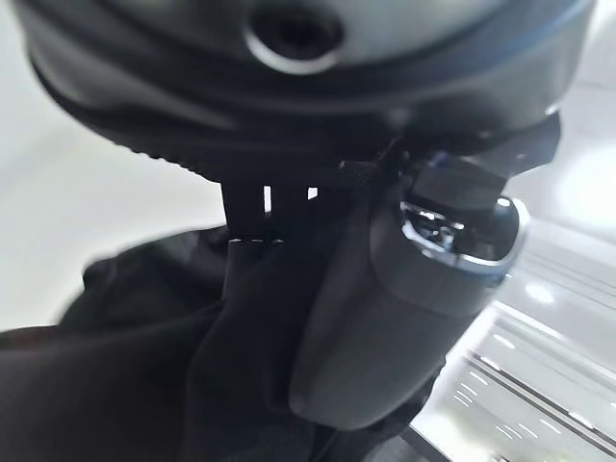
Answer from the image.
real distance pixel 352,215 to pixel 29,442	0.10 metres
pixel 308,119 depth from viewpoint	0.05 metres
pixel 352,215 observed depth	0.06 metres
